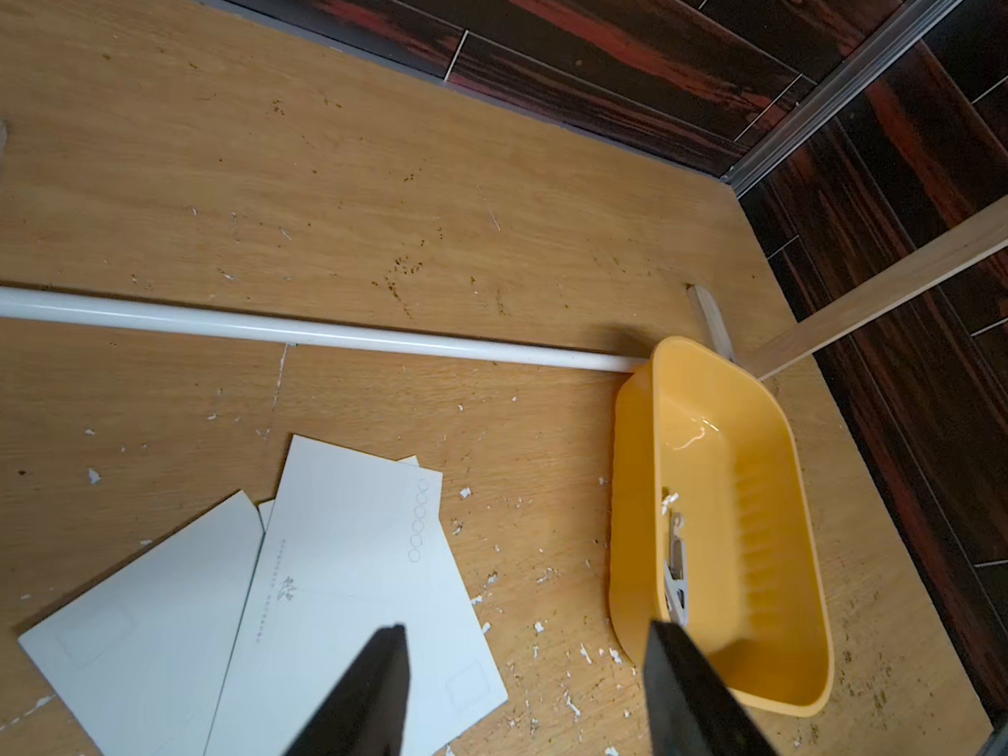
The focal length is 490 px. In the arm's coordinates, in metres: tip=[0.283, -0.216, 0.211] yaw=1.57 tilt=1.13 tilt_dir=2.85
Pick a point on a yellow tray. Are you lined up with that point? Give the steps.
Yellow tray: pixel (704, 442)
Where the gripper would land if it went straight down: (303, 689)
Error right in the picture ≈ 0.311 m
Error up in the picture ≈ 0.188 m
Picture right, in the arm's axes = (cos(yaw), sin(yaw)) = (cos(1.57), sin(1.57)) = (0.001, 1.000)
Picture up, in the arm's axes = (-sin(yaw), cos(yaw)) = (-1.000, 0.001)
Move = error right · picture right + error up · picture up = 0.311 · (0.001, 1.000) + 0.188 · (-1.000, 0.001) = (-0.188, 0.311) m
Target = tip + move = (0.283, -0.216) + (-0.188, 0.311) = (0.095, 0.095) m
Length of the move = √((-0.188)² + 0.311²) = 0.363 m
Lined up (within 0.02 m)? 0.363 ≥ 0.02, so no
